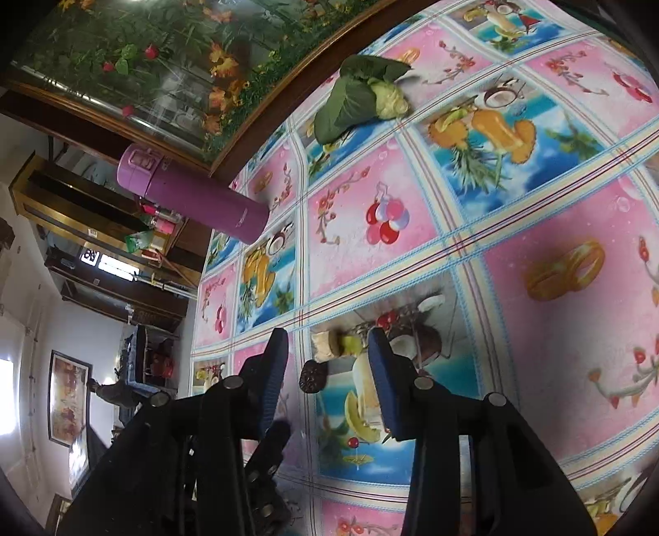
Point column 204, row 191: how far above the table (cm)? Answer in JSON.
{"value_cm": 10.0}

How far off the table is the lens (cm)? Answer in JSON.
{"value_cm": 14.2}

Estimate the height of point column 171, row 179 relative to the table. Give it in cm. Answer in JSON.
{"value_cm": 14.9}

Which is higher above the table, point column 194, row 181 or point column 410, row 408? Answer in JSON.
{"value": "point column 194, row 181"}

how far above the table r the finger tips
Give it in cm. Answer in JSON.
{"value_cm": 4.7}

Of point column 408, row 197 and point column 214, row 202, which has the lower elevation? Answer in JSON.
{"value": "point column 408, row 197"}

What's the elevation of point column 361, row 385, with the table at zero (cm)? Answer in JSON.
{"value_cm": 0.0}

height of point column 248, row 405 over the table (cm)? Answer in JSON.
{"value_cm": 9.8}

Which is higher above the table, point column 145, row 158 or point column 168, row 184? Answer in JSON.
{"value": "point column 145, row 158"}

